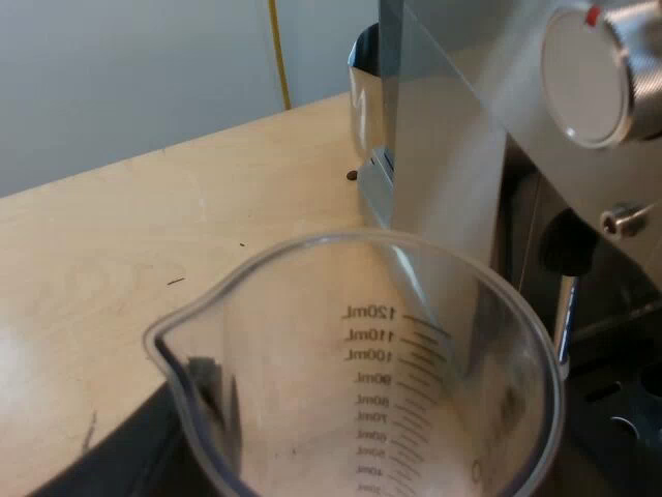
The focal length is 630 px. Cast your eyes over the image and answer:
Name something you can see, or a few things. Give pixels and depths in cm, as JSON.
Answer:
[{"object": "pale wooden desk", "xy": [155, 238], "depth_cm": 48.7}, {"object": "grey wall", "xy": [103, 83], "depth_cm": 89.4}, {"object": "brushed-steel espresso machine", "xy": [445, 155], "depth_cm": 28.9}]

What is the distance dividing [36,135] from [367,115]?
0.650 meters

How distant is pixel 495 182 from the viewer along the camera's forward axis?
0.816ft

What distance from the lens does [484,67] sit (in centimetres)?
22.6

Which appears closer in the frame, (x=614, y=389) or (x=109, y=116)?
(x=614, y=389)

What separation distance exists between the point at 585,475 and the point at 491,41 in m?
0.173

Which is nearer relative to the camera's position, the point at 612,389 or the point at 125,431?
the point at 125,431

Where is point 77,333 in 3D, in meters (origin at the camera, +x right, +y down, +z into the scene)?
(-0.184, 0.049, 0.443)

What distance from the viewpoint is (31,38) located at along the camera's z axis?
812 millimetres

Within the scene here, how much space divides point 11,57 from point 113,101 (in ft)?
0.470

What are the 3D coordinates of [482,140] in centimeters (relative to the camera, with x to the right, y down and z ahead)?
(5.7, -4.9, 24.8)

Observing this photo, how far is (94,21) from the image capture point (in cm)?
83.0

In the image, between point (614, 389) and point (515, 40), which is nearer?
point (515, 40)

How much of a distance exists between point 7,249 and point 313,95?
0.678m

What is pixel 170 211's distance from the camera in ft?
1.646

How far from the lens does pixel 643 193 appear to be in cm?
17.0

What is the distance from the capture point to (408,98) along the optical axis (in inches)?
12.31

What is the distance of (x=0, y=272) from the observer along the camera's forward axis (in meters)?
0.479
